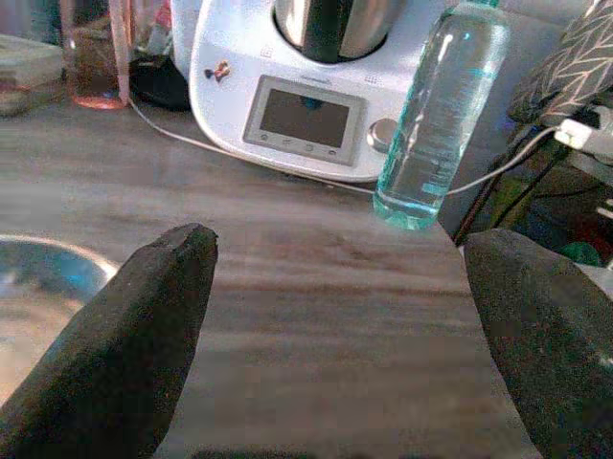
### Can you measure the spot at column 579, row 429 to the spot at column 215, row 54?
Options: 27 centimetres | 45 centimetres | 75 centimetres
45 centimetres

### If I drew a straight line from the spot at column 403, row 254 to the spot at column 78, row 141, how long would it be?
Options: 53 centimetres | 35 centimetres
35 centimetres

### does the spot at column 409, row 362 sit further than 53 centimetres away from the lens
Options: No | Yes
No

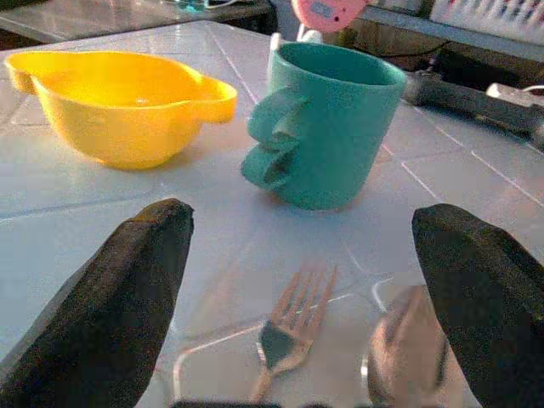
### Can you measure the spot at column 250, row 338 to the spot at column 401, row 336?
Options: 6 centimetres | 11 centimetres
6 centimetres

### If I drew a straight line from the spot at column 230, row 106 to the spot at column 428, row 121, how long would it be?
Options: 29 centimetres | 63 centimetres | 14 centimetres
29 centimetres

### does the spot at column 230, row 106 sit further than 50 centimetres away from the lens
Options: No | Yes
No

